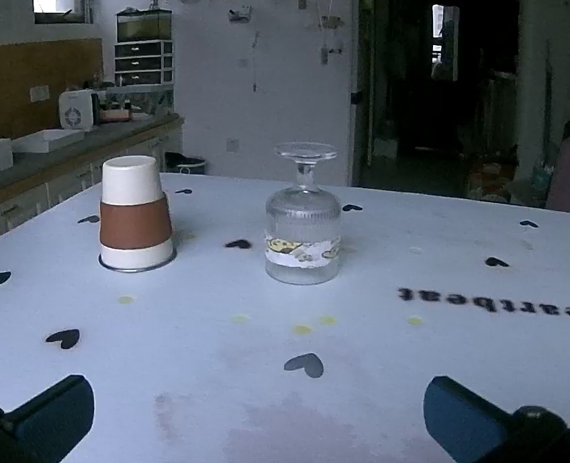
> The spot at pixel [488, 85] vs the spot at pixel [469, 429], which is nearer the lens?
The spot at pixel [469, 429].
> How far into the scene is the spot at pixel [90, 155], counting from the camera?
2.19 m.
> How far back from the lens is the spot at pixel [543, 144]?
2.57 m.
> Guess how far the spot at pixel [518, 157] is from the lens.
2.82 m.
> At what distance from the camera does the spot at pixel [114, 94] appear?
2.81 m.
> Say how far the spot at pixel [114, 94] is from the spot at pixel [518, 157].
2.47 m.
